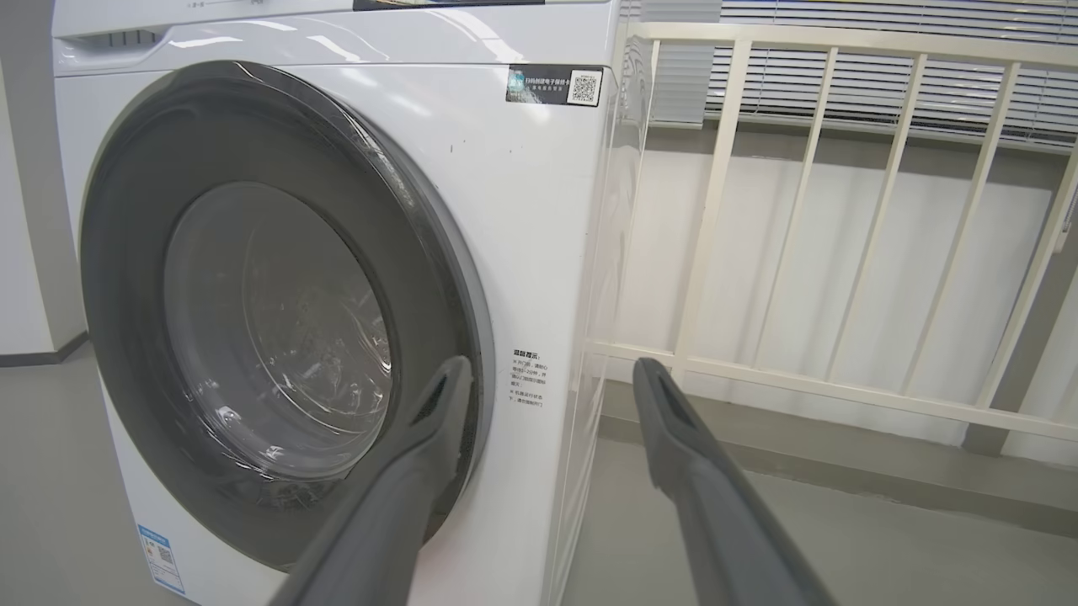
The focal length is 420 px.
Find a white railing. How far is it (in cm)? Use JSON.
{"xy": [787, 381], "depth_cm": 116.1}
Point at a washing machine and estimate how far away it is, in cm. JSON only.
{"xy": [354, 162], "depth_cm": 29.0}
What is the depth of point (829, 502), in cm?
100.4
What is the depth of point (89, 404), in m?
1.082
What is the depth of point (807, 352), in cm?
124.0
